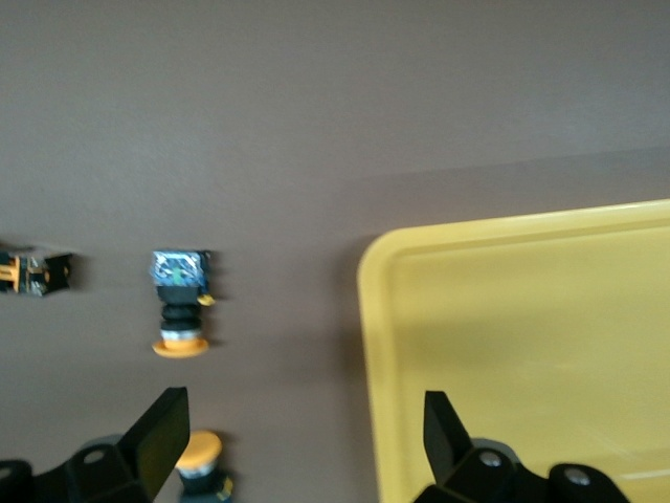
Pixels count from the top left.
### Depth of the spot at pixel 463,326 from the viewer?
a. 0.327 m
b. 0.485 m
a

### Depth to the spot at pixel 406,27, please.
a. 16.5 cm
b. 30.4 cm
b

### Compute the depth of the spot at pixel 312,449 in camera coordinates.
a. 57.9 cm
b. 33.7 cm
b

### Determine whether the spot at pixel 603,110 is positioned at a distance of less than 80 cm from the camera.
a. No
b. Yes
b

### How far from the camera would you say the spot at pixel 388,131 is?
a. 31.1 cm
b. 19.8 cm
a

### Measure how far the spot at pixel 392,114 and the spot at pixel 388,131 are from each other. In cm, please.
1.3 cm

